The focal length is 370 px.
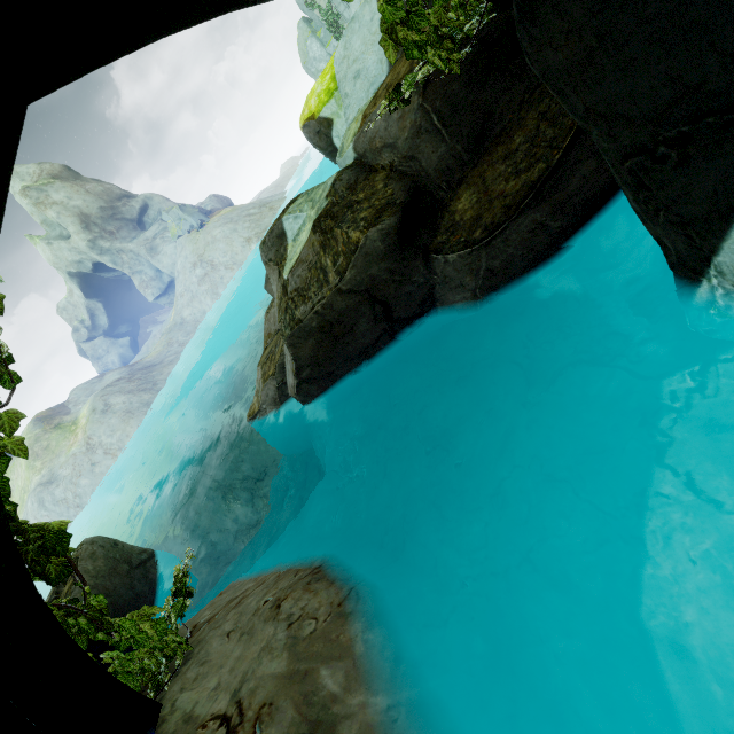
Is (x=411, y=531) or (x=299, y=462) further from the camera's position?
(x=299, y=462)

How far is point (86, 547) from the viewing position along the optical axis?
7.43 metres

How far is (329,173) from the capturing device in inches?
1298

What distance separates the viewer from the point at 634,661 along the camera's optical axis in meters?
2.26

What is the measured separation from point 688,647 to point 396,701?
1905 mm

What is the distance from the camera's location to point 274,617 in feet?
11.2

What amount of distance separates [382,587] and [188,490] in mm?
26139

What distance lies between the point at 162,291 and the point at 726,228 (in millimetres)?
65351

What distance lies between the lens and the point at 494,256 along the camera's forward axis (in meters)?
3.82

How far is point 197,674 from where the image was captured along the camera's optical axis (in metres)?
3.28

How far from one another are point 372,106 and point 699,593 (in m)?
6.07

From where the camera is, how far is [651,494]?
2.54 m

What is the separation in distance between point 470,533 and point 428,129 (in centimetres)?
445

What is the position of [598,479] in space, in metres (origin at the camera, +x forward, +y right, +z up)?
(2.82, 1.78, -0.87)

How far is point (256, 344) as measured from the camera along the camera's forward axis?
1340 inches

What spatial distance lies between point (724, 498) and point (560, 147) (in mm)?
3036

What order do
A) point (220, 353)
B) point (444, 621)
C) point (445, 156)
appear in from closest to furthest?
point (444, 621) → point (445, 156) → point (220, 353)

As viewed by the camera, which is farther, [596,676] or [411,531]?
[411,531]

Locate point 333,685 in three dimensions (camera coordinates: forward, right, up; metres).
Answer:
(2.80, -0.26, -2.43)

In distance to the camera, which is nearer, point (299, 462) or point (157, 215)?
point (299, 462)

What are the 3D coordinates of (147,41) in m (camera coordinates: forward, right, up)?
(2.08, -1.24, 1.84)

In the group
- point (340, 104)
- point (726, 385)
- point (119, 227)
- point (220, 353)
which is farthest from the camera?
point (119, 227)

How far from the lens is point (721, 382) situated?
101 inches
